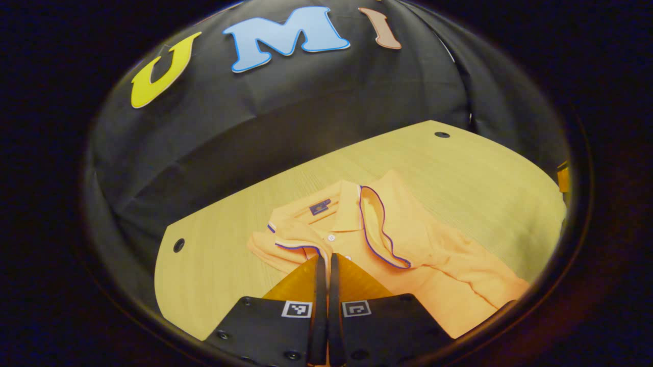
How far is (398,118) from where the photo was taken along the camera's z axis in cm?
43.5

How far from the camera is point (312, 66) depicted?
295mm

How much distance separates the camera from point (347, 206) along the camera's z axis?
265 millimetres

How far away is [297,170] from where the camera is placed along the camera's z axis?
440 mm

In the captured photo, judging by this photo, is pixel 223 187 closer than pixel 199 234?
No

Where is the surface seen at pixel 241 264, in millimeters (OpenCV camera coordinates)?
(-149, 154, 227)

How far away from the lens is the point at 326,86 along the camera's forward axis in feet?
1.117

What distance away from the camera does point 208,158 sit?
380 mm

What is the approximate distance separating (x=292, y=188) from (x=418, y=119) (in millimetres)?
475

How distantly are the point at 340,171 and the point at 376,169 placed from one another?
0.279ft

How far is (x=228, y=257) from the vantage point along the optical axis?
0.800ft

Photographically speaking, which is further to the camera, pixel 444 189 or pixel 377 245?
pixel 444 189

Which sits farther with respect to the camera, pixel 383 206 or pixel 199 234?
pixel 199 234

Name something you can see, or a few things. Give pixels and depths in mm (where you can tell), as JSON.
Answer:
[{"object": "orange polo shirt", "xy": [449, 260], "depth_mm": 139}, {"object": "wooden table", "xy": [459, 168]}]

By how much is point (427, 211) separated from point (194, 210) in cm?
67.2

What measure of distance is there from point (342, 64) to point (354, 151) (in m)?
0.279

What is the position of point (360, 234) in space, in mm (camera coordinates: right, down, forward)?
(49, 77, 219)

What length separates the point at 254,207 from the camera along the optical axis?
351mm
